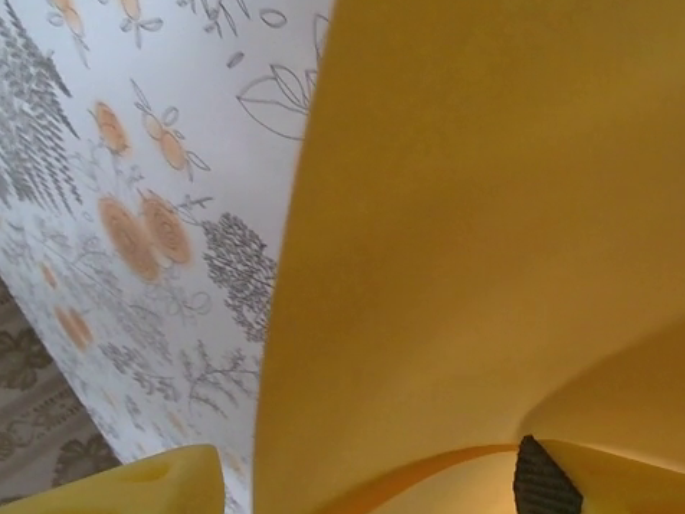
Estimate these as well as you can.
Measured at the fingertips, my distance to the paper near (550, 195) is 5 cm.
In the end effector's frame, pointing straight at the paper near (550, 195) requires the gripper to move up.
